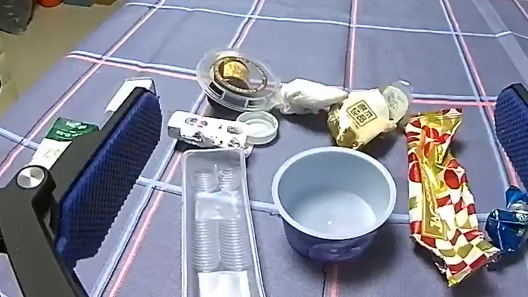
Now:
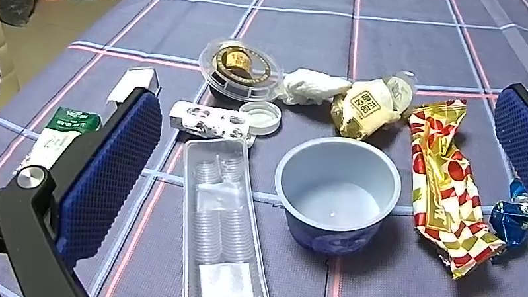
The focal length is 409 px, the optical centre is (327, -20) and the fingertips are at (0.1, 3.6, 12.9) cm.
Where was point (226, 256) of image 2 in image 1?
[224, 264]
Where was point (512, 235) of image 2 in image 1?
[507, 242]
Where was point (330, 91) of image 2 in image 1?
[327, 101]
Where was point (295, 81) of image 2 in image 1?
[292, 90]
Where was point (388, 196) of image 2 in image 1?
[384, 204]
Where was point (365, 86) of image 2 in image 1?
[361, 96]
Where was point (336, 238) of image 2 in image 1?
[333, 246]
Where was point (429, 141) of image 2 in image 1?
[425, 149]
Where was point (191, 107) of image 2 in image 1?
[189, 117]
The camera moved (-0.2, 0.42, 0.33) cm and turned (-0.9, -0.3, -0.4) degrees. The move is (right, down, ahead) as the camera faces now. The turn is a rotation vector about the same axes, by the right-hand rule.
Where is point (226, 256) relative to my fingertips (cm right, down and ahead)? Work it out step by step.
Same point in image 1: (224, 264)
Lens distortion: too large to triangulate
Depth by eye ≈ 23.2 cm
Right of the camera ≈ -7.1 cm
Down from the camera ≈ 19.3 cm
From the fingertips = (right, down, depth) - fingertips = (-7.1, 19.3, 23.2) - (0.1, 3.6, 12.9) = (-7.2, 15.7, 10.3) cm
If I closed now, would that point be between the fingertips? no
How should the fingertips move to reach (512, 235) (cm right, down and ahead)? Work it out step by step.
Same point in image 1: (507, 242)
Lens distortion: too large to triangulate
Depth by eye ≈ 23.1 cm
Right of the camera ≈ 13.4 cm
Down from the camera ≈ 18.4 cm
From the fingertips = (right, down, depth) - fingertips = (13.4, 18.4, 23.1) - (0.1, 3.6, 12.9) = (13.3, 14.8, 10.2) cm
If I closed now, would that point be between the fingertips? no
